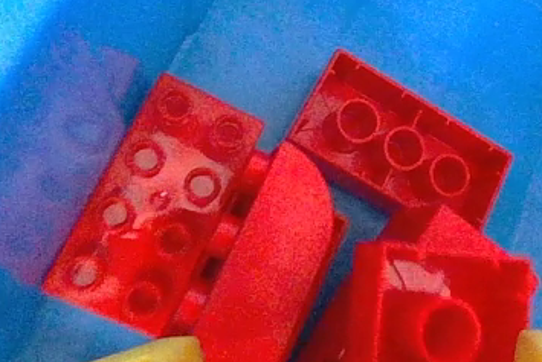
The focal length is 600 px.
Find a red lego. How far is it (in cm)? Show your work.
Pixel: (380, 141)
Endpoints: (310, 97), (489, 208)
Size in the image = √((489 − 310)² + (208 − 97)²) = 211 px
Real size ≈ 6.3 cm
Distance = focal length × real size / size in the image = 600 × 6.3 / 211 = 17.9 cm
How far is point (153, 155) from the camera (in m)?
0.158
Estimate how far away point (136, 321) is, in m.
0.148
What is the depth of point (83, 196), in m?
0.143
